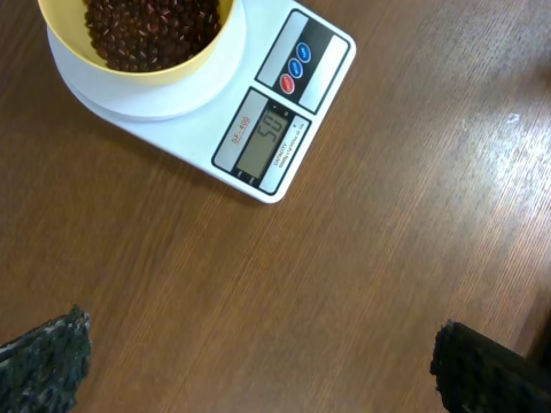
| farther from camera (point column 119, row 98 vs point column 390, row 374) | point column 390, row 374 |
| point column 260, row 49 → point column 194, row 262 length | 0.175 meters |
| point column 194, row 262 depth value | 0.298 meters |
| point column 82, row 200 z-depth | 0.293 meters |
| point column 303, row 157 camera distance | 0.311 meters |
